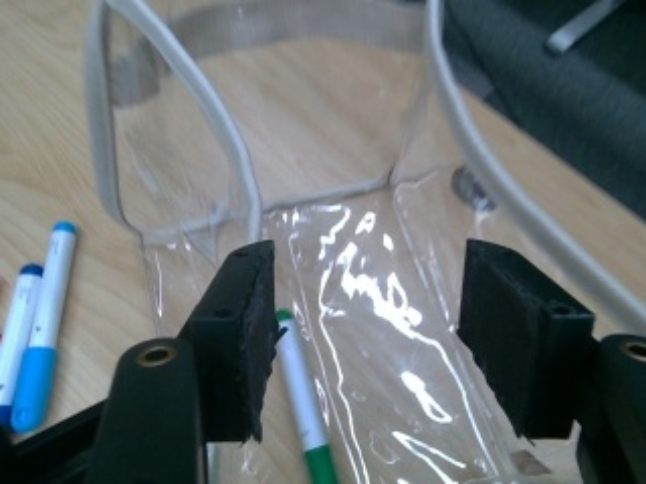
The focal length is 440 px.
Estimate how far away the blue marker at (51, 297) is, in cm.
27.2
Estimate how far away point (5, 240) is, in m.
0.30
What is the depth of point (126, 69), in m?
0.17
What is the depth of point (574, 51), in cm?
145.7
